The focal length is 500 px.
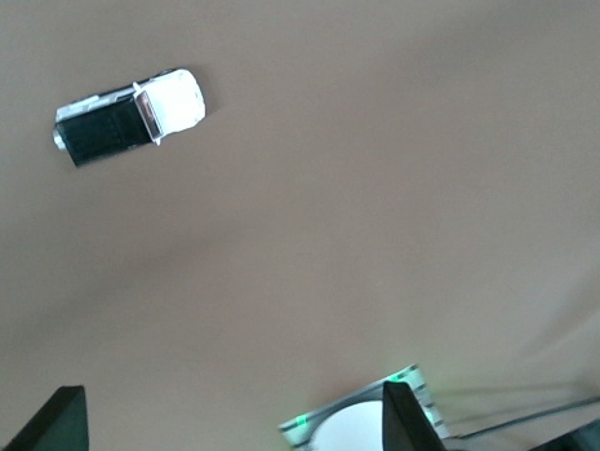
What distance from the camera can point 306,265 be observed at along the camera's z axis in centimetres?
56.4

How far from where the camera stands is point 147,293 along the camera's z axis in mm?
541

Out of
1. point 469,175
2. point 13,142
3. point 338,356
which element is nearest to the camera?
point 13,142

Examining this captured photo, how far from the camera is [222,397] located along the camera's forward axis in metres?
0.626

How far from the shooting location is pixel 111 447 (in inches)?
24.78

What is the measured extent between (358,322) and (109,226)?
1.018 feet

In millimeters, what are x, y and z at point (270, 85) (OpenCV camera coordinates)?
(-28, -132, 468)

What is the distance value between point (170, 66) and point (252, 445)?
19.57 inches

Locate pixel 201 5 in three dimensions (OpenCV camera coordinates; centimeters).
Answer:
(-8.6, -19.2, 42.5)

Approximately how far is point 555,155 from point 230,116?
0.359m

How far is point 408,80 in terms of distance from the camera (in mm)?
491

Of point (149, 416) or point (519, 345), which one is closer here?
point (149, 416)

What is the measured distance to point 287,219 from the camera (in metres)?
0.533

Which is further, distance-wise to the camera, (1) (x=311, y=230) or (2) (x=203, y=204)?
(1) (x=311, y=230)

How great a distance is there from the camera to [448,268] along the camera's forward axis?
60.3cm

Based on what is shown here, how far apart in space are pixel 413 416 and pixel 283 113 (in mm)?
389

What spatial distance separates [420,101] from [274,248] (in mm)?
215

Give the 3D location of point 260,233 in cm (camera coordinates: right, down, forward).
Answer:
(-4.3, 0.8, 53.5)

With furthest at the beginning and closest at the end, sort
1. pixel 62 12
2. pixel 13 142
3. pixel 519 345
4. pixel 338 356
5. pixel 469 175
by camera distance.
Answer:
pixel 519 345
pixel 338 356
pixel 469 175
pixel 13 142
pixel 62 12

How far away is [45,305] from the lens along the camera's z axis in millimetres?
523

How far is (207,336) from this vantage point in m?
0.582

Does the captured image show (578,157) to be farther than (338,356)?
No

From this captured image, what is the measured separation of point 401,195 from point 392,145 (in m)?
0.060
